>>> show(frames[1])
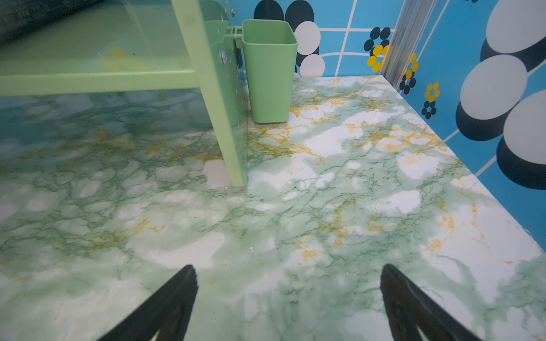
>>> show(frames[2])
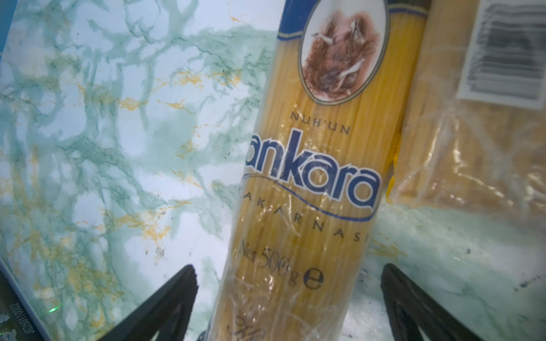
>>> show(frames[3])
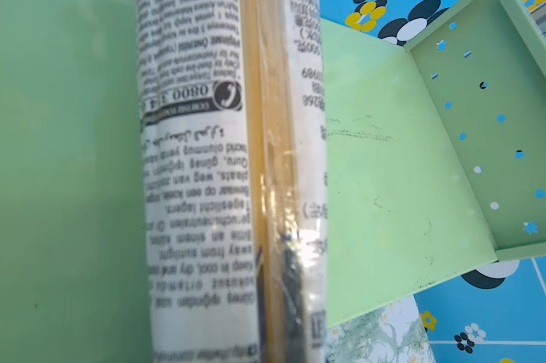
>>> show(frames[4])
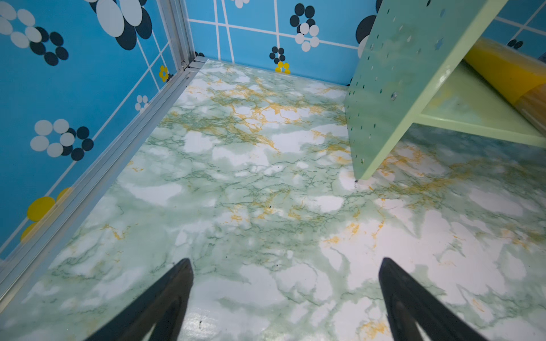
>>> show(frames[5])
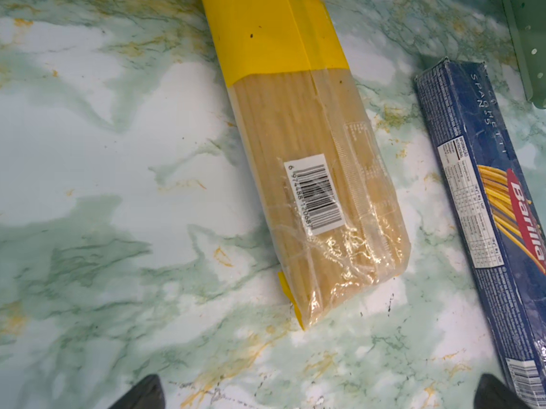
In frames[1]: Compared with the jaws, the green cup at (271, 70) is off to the left.
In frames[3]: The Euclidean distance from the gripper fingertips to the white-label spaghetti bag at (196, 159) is 60 millimetres.
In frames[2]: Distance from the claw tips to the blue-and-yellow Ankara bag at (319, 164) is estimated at 53 millimetres.
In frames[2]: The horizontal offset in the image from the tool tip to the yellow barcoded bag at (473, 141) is 67 millimetres right.
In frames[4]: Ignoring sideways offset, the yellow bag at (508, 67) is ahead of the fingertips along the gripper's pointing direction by 191 millimetres.
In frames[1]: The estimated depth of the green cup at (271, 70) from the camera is 220 millimetres.
